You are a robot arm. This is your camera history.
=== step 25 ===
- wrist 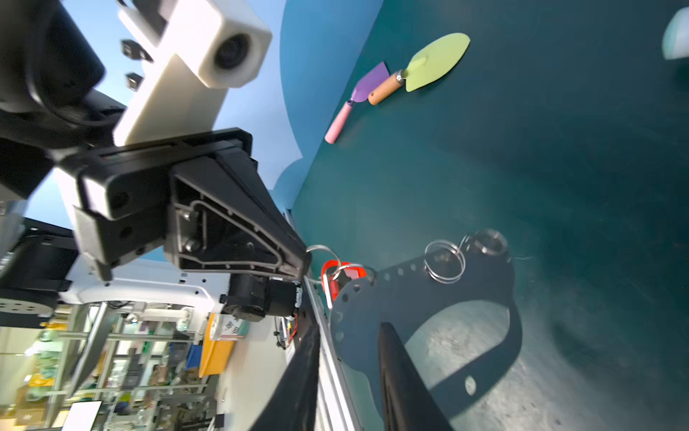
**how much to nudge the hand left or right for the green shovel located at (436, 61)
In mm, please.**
133 millimetres to the right.

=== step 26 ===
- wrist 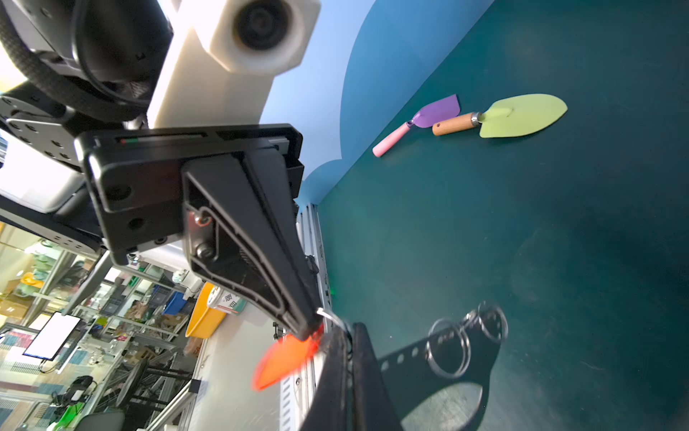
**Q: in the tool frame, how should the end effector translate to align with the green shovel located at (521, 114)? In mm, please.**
247 millimetres to the right and 33 millimetres up.

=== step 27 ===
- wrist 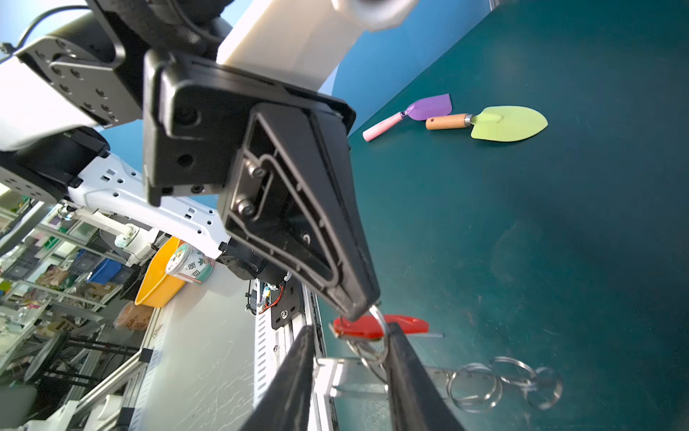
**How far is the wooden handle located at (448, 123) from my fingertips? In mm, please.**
437 millimetres.

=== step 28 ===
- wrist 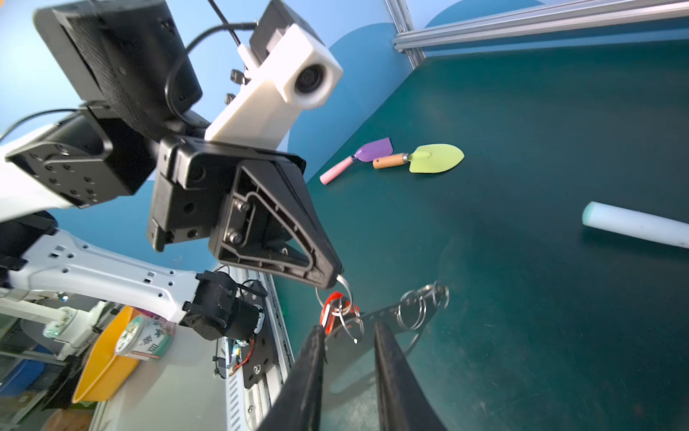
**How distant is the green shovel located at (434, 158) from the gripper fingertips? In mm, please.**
423 millimetres.

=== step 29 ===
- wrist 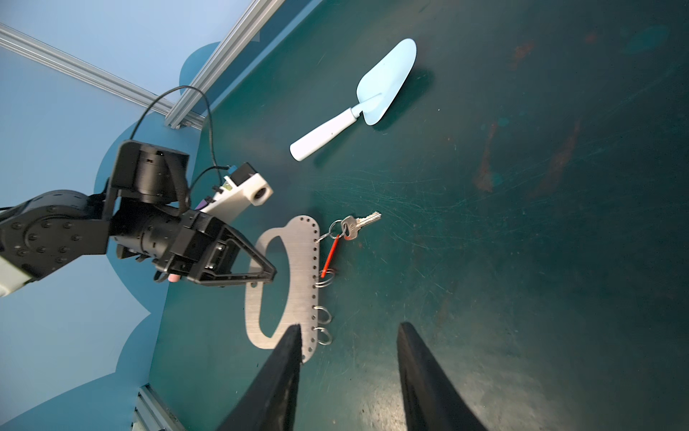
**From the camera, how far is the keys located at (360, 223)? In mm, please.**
272 millimetres.

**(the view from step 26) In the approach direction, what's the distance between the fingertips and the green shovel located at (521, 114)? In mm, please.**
283 millimetres.

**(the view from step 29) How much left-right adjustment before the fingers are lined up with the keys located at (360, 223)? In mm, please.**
18 millimetres to the right.

